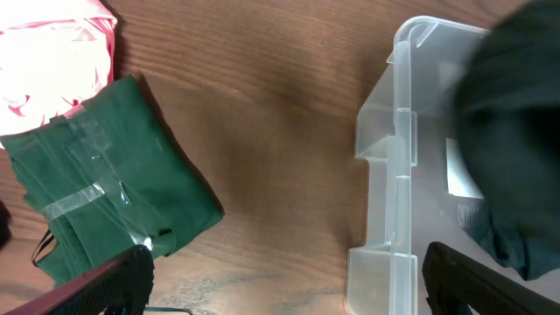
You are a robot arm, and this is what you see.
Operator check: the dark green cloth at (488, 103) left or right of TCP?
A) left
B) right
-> B)
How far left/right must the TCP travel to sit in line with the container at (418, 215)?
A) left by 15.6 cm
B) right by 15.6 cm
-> B)
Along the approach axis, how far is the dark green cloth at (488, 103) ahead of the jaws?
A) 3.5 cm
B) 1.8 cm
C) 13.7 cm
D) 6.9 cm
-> C)
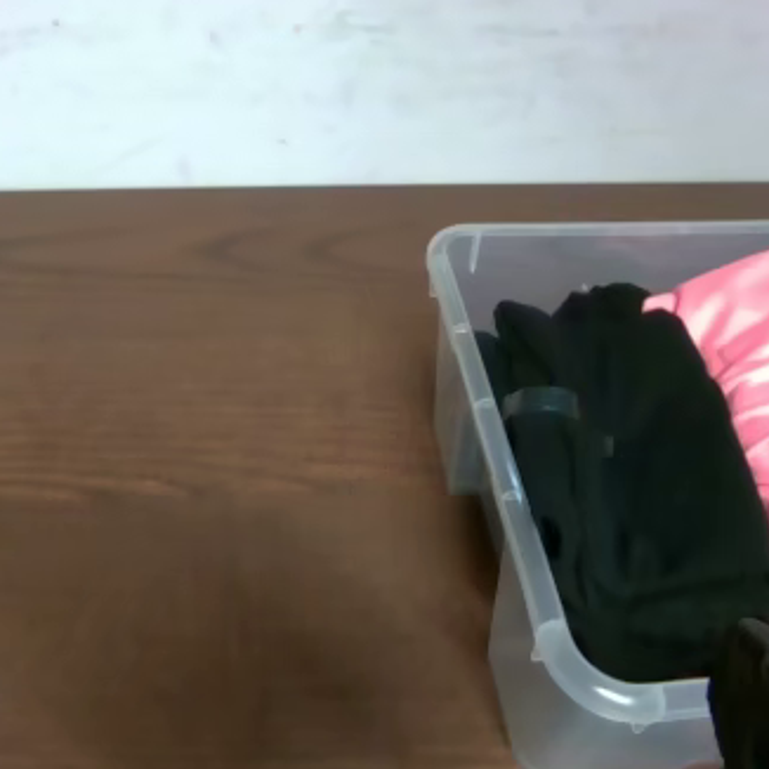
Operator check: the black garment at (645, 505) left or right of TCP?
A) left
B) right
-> B)
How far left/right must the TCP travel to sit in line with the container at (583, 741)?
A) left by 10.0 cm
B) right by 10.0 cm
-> B)
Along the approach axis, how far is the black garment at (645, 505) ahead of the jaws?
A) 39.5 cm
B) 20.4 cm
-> B)
